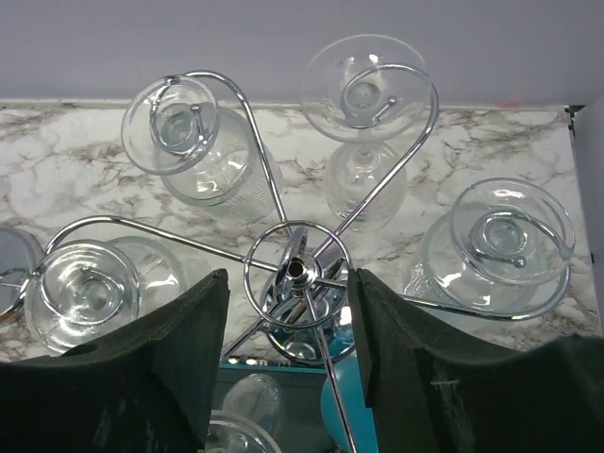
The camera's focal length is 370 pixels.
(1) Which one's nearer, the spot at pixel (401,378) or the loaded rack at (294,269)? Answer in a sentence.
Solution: Of the spot at pixel (401,378) and the loaded rack at (294,269), the one in front from the camera's view is the spot at pixel (401,378).
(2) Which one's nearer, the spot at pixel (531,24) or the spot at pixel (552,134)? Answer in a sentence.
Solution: Of the spot at pixel (531,24) and the spot at pixel (552,134), the one in front from the camera's view is the spot at pixel (531,24).
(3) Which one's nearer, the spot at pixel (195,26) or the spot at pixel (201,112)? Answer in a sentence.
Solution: Of the spot at pixel (195,26) and the spot at pixel (201,112), the one in front from the camera's view is the spot at pixel (201,112).
